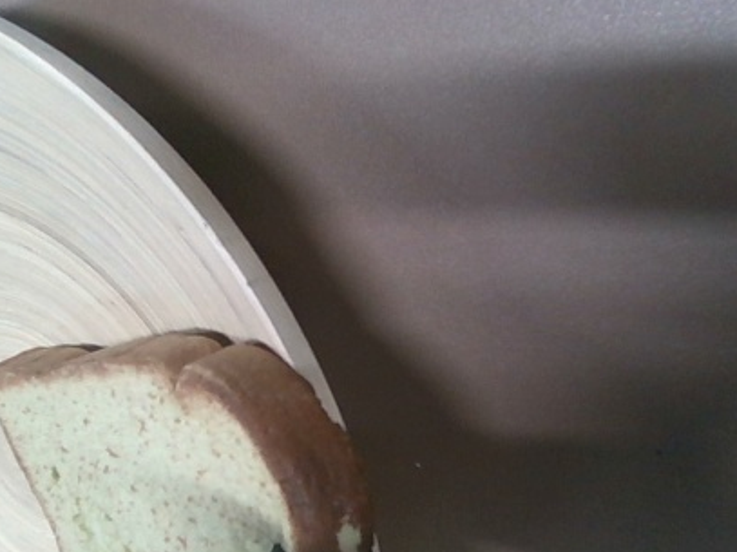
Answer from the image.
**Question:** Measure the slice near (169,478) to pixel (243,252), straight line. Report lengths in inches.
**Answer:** 2.5 in

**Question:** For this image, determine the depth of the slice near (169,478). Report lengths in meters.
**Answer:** 0.173 m

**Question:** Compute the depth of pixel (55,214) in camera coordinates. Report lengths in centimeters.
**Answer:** 19.9 cm

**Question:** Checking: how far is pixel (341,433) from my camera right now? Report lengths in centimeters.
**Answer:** 15.0 cm

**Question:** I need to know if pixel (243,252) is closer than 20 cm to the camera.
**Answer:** yep

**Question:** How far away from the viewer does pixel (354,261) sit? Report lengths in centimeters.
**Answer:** 18.8 cm

